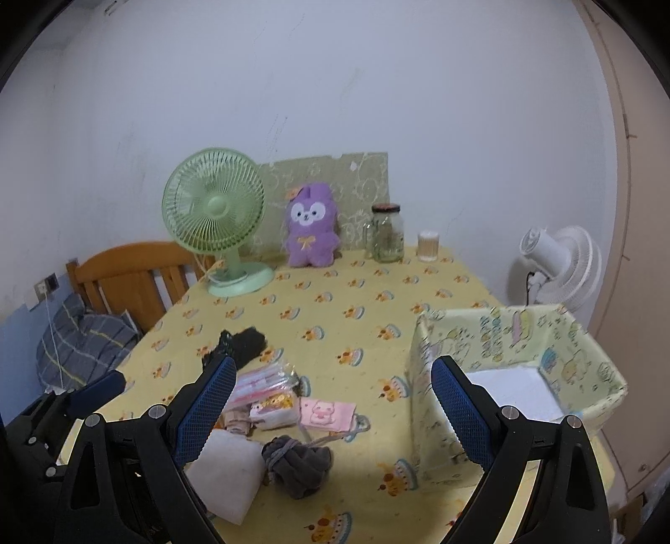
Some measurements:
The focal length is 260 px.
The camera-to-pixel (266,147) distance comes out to 62.3 centimeters.
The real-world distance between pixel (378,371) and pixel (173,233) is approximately 43.9 centimeters.
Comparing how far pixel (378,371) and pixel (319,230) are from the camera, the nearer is pixel (378,371).
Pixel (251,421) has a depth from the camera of 23.6 centimeters.
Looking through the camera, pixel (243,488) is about 16.2 centimeters away.
